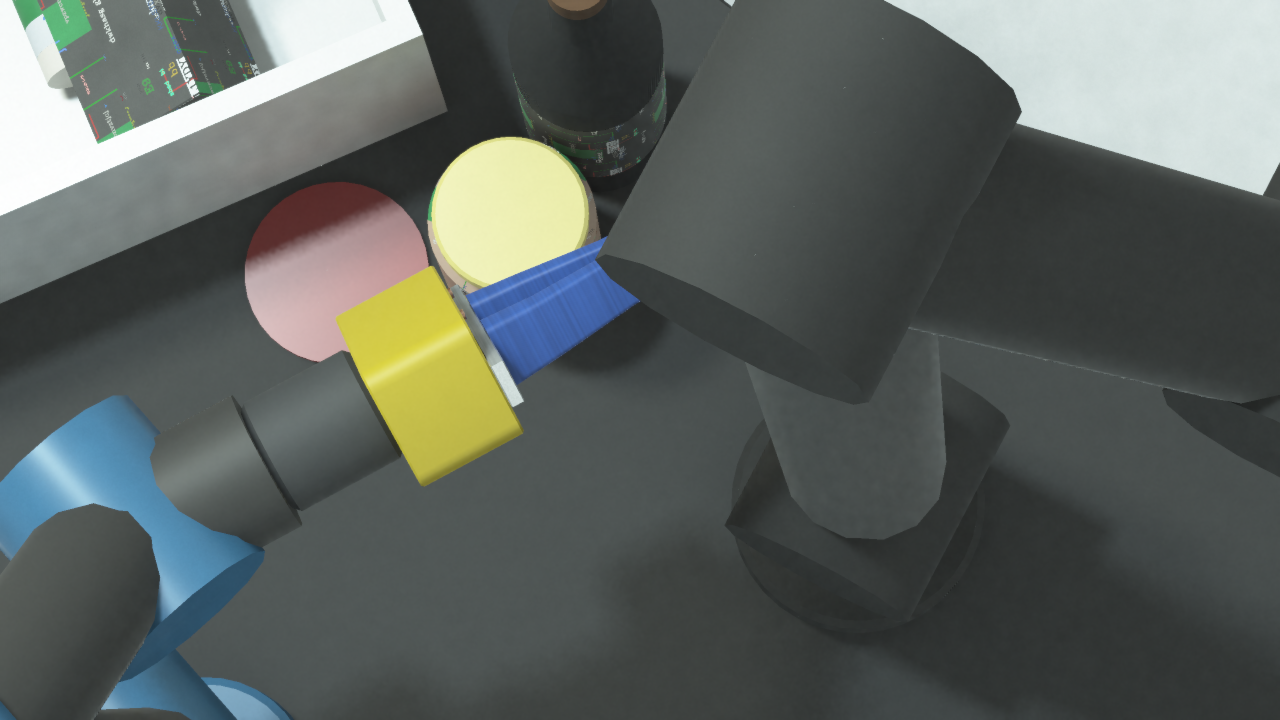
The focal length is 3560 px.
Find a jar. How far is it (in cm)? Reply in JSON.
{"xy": [508, 211], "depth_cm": 178.8}
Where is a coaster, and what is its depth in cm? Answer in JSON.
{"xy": [327, 262], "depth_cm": 191.5}
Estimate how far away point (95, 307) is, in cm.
191.8
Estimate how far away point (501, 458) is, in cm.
190.1
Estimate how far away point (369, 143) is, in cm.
192.6
